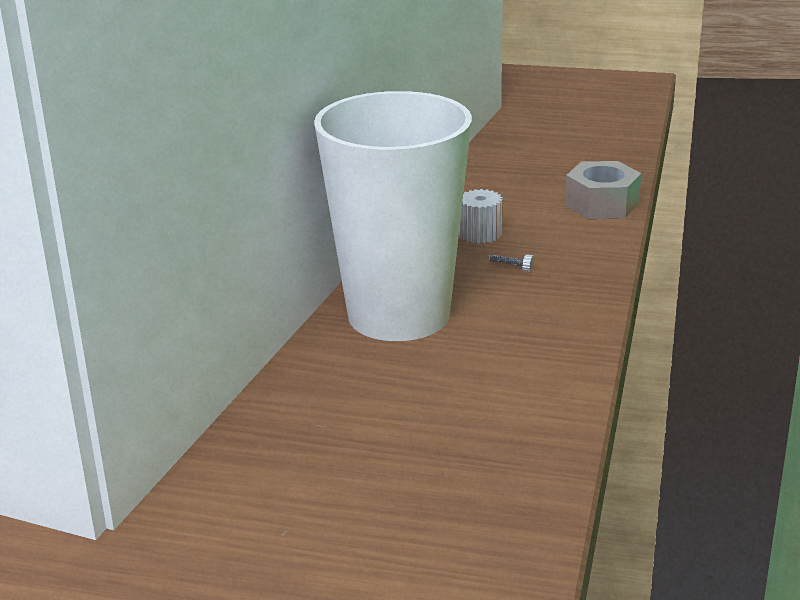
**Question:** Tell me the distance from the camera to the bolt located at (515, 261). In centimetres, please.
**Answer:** 71.1

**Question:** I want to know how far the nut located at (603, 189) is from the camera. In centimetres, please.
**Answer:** 75.7

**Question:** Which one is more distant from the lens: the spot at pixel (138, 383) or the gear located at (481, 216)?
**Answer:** gear located at (481, 216)

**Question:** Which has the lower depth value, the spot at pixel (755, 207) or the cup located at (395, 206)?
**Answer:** cup located at (395, 206)

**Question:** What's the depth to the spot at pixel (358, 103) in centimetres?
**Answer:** 64.9

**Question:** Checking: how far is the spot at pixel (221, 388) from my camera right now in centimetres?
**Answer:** 59.5

